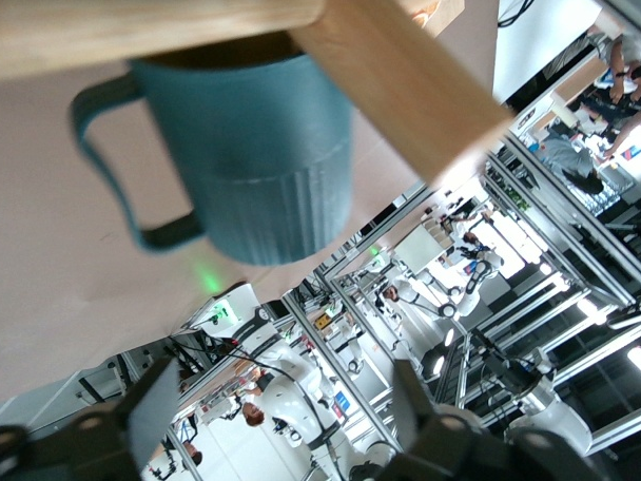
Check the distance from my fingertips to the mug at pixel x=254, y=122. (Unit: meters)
0.104 m.

